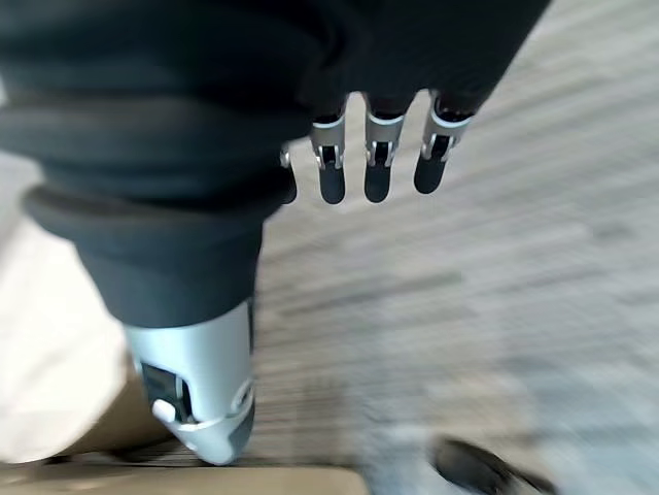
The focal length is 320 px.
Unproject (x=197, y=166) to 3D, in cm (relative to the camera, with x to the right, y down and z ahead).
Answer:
(-1.8, -1.5, 4.9)

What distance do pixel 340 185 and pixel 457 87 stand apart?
0.381 feet

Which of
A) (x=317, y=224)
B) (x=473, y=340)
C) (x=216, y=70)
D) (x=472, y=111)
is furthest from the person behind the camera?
(x=317, y=224)

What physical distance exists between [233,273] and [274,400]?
29.10 inches

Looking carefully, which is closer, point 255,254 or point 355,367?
point 255,254

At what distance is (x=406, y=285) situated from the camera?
2.298 ft

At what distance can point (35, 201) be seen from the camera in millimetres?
55

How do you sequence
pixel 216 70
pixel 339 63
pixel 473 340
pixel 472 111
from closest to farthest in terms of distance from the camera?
pixel 216 70, pixel 339 63, pixel 472 111, pixel 473 340

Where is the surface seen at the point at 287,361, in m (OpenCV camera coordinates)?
(-0.062, 0.225, 0.748)

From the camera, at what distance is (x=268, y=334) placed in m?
0.793

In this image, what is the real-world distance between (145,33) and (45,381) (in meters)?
0.805

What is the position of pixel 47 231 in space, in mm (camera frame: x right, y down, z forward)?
(-51, -6, 61)

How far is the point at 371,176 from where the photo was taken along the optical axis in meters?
0.180

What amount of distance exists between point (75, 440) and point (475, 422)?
681mm

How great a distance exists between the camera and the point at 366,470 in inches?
24.10

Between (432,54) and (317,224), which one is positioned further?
(317,224)

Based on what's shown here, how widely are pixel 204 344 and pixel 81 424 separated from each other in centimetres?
65.2

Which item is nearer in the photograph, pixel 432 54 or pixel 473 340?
pixel 432 54

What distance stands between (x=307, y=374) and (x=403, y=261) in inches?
12.97

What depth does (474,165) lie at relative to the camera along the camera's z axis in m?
0.731

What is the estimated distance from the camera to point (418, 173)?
0.164 m

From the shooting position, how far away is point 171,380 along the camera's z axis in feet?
0.226

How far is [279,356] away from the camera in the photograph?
0.761m
